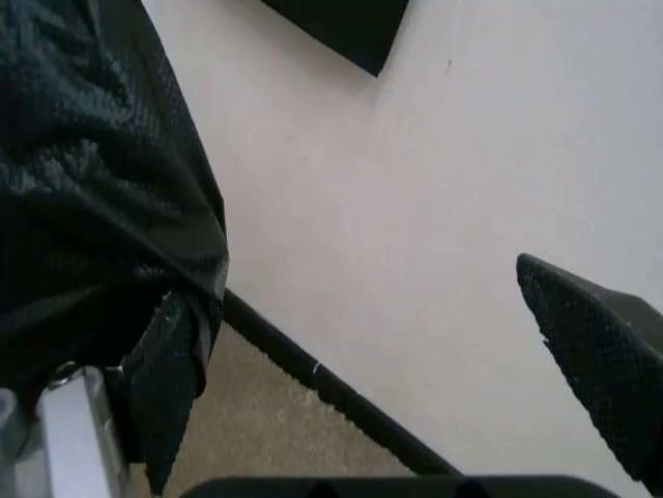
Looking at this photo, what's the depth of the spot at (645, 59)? The spot at (645, 59) sits about 283 mm away.
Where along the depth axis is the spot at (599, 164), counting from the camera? Looks like 322 mm.
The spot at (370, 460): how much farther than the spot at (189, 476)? Roughly 112 mm.
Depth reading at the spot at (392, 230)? Maybe 428 mm.
